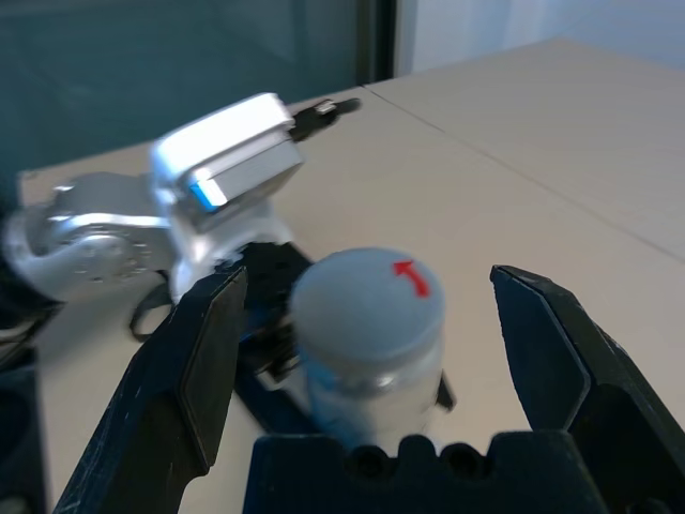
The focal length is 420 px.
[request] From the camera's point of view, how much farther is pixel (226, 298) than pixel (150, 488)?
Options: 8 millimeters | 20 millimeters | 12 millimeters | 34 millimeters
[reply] 34 millimeters
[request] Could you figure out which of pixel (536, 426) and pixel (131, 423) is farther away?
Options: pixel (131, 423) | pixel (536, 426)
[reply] pixel (536, 426)
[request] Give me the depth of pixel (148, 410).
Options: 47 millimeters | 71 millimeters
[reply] 71 millimeters
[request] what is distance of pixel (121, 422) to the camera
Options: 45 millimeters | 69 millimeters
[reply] 69 millimeters
